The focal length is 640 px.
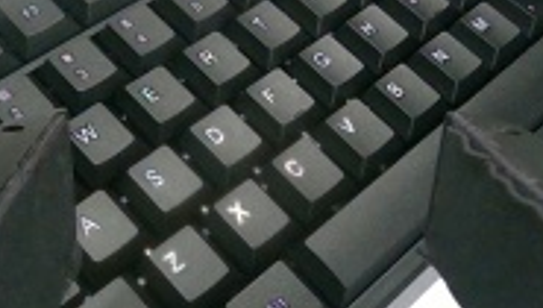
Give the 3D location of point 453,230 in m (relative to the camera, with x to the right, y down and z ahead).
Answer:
(0.029, 0.012, 0.104)

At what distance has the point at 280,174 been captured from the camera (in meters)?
0.152

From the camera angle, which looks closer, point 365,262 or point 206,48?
point 365,262

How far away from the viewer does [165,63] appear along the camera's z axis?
0.553 ft

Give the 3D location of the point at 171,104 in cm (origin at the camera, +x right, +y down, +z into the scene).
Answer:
(-2.5, -1.2, 15.6)

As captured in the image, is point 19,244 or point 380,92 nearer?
point 19,244

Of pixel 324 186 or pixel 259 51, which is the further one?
pixel 259 51

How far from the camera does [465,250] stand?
0.101 m

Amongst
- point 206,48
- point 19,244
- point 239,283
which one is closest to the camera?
point 19,244

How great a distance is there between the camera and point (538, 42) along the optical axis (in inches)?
7.50

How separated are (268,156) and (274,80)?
0.021m

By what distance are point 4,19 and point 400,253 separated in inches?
4.54

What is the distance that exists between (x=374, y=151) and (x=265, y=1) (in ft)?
0.173

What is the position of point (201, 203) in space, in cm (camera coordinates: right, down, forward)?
(-1.7, 1.2, 14.7)

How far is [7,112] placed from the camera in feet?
0.481

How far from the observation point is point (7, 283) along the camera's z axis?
0.078m

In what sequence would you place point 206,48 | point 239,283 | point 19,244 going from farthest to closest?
point 206,48
point 239,283
point 19,244

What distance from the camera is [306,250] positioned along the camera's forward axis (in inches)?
5.64

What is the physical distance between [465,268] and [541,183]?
21 millimetres

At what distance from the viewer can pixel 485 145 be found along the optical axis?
0.097 metres

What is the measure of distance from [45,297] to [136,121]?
69 mm

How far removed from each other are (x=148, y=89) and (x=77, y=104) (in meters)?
0.018

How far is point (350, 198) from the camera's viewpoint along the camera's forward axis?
0.158m
